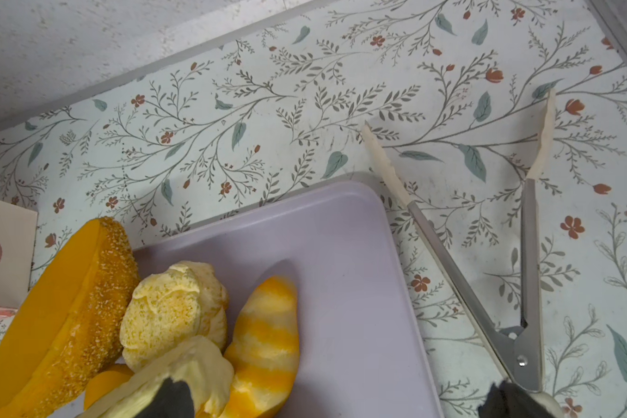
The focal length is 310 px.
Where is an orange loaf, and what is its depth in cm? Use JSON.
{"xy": [60, 344], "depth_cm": 22.9}
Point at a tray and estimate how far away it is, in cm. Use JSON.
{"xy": [319, 238], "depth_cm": 28.3}
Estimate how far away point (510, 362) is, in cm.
18.6
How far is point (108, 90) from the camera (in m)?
0.404
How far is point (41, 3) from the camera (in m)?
0.351
